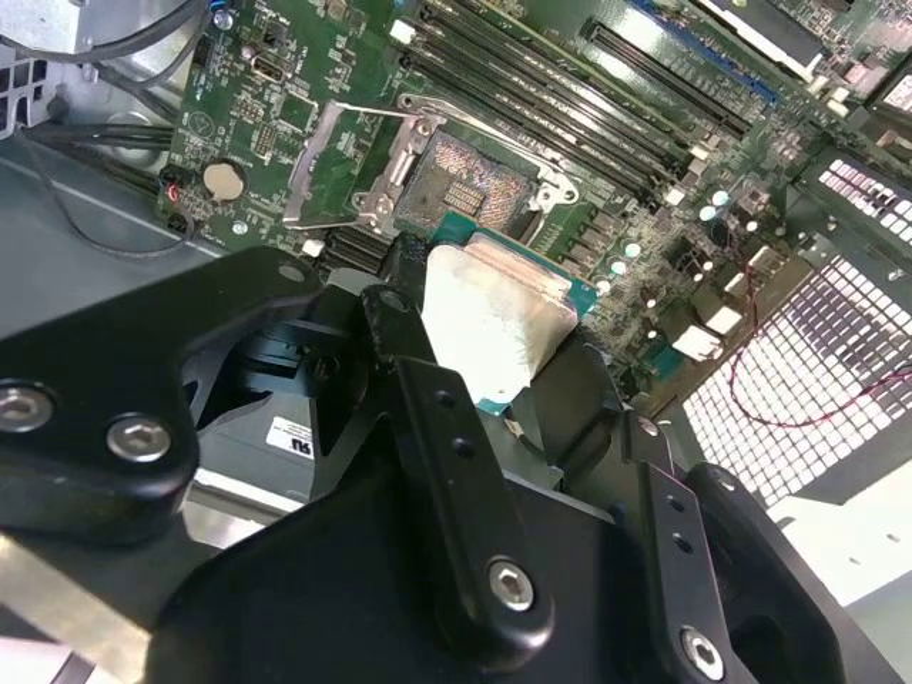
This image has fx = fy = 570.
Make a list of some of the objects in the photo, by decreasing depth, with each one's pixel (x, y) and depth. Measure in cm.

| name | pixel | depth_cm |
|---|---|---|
| black cable | [512, 425] | 33.2 |
| black cable | [140, 181] | 30.8 |
| black cable | [124, 143] | 28.9 |
| black cable | [150, 100] | 28.1 |
| black cable | [49, 130] | 28.0 |
| green motherboard | [647, 150] | 27.6 |
| black cable | [44, 178] | 27.4 |
| black RAM slot | [553, 67] | 25.5 |
| black RAM slot | [495, 47] | 25.1 |
| black RAM slot | [600, 36] | 24.8 |
| black cable | [154, 33] | 20.8 |

